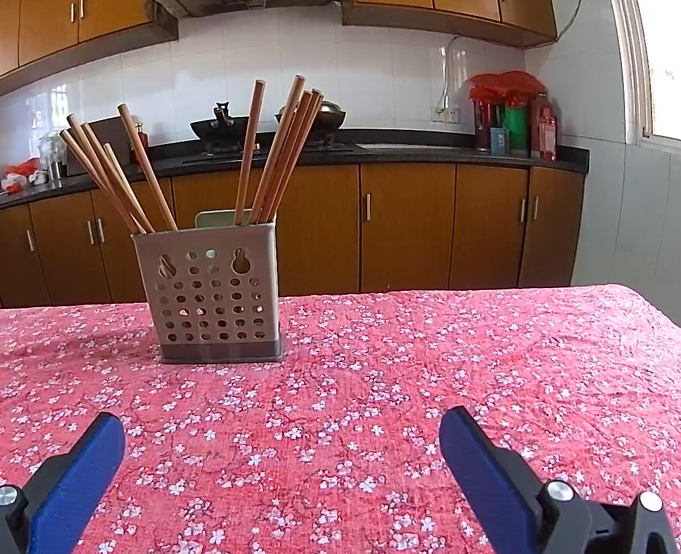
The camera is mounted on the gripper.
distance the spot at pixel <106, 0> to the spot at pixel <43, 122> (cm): 92.1
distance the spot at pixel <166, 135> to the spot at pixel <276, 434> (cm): 197.1
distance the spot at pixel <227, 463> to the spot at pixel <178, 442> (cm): 4.6
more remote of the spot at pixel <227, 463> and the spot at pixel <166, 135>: spot at pixel <166, 135>
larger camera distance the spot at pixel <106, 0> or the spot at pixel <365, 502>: spot at pixel <106, 0>
